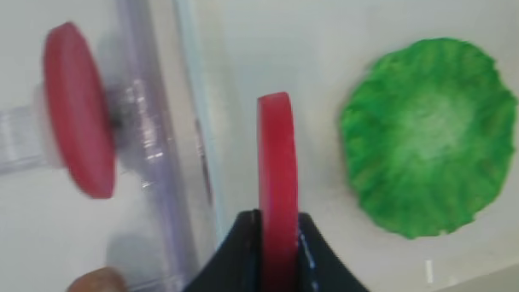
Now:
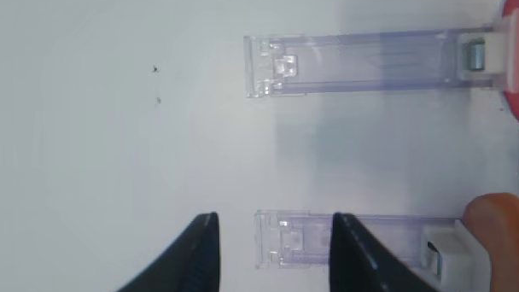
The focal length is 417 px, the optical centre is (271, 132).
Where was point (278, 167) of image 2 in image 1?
out of view
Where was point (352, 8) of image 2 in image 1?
out of view
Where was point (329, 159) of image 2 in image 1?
out of view
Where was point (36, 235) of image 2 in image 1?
out of view
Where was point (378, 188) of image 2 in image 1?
[14, 288]
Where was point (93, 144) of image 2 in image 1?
out of view
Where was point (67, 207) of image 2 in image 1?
out of view
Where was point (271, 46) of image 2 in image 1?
out of view
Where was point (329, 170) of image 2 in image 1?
out of view
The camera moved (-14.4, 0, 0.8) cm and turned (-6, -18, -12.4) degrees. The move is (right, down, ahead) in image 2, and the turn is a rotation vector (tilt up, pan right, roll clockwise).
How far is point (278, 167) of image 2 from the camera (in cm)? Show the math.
Match in image 1: out of view, so can't triangulate
Depth ≈ 27.6 cm
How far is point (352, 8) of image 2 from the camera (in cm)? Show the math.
Match in image 1: out of view, so can't triangulate
Depth ≈ 25.5 cm
